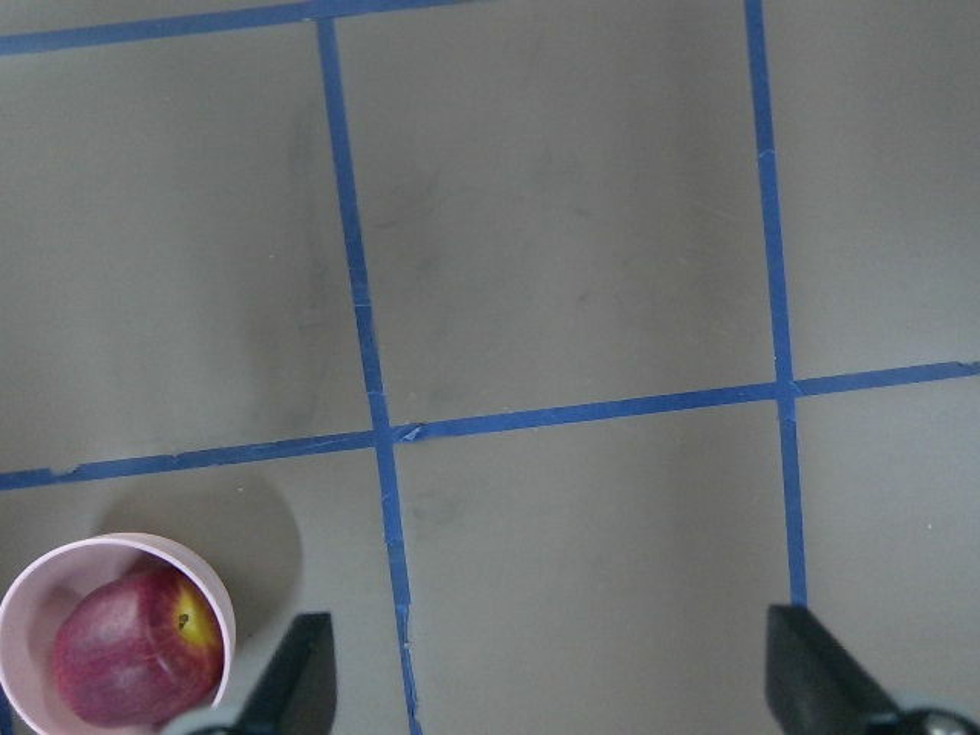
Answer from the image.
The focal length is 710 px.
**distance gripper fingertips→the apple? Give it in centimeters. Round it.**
27 cm

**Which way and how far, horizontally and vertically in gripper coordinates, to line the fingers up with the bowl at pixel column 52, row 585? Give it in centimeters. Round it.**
25 cm to the left / 8 cm down

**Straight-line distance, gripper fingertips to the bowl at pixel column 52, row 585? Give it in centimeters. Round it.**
34 cm

